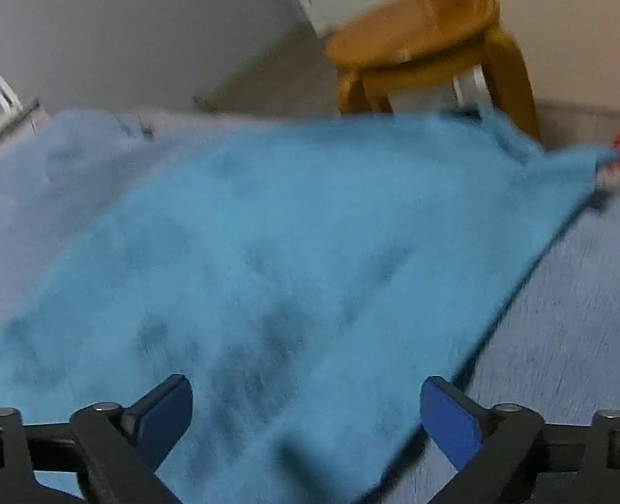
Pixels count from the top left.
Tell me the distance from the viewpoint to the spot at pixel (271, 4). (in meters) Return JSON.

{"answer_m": 2.31}

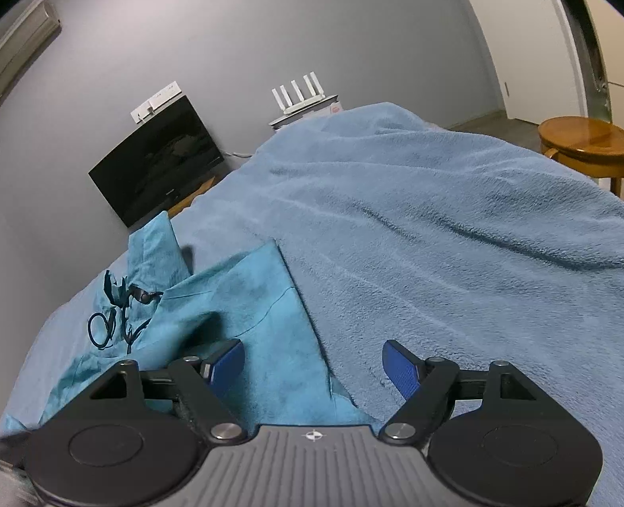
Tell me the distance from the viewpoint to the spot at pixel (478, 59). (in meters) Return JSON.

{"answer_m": 1.83}

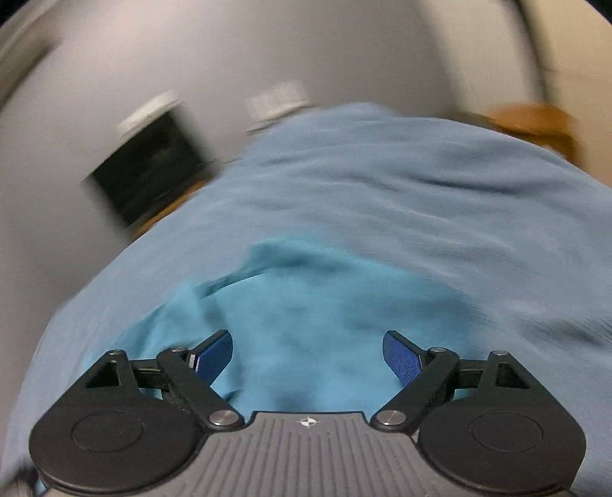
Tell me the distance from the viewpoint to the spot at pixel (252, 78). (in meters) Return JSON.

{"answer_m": 1.71}

